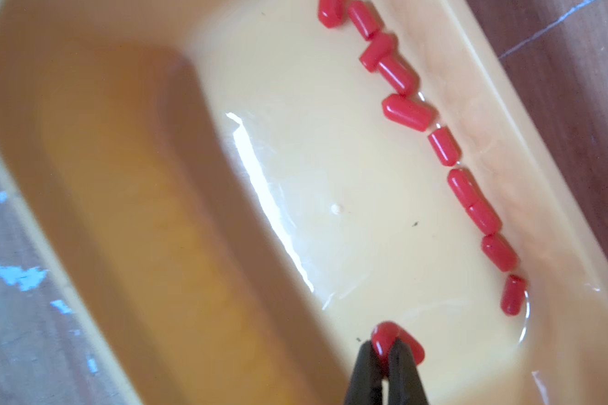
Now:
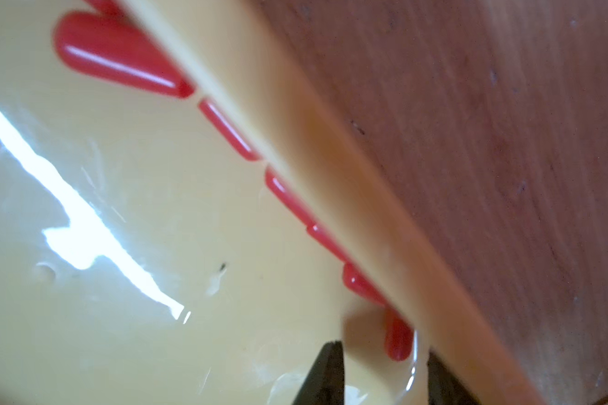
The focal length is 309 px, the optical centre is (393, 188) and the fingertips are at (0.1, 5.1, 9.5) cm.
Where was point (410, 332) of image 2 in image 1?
[520, 294]
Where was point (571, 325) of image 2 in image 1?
out of view
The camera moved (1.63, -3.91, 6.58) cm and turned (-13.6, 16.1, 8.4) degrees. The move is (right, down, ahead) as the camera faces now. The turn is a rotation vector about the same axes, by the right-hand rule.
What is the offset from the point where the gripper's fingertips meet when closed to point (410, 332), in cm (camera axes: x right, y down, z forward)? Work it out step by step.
Match in image 1: (520, 294)
Lens distortion: small
With the camera's turn undone = (520, 294) rotated by (13.6, -16.1, -8.4) degrees = (431, 201)
Parallax in y = 201 - 332 = -131 px
Pixels from centre = 201 - 188 = 13 px
Depth = (focal length · move down - pixels from centre · move ahead) / parallax = (309 · (-3.91) - 13 · 6.58) / (-131) = (-1208.19 - 85.54) / (-131) = -1293.73 / (-131) = 9.9 cm
Right of the camera ≈ 0.5 cm
Down from the camera ≈ 4.3 cm
Offset = (right, down, depth) - fingertips = (0.5, 4.3, 9.9) - (0.1, 5.1, 9.5) = (0.4, -0.8, 0.4) cm
Is that point where the fingertips would close? maybe
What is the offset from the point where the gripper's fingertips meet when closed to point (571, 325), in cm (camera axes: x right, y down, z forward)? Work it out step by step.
Match in image 1: out of view, so can't triangulate
Depth ≈ 13.1 cm
Right of the camera ≈ 7.6 cm
Down from the camera ≈ 5.5 cm
Offset = (right, down, depth) - fingertips = (7.6, 5.5, 13.1) - (0.1, 5.1, 9.5) = (7.5, 0.4, 3.6) cm
Is that point where the fingertips would close? no
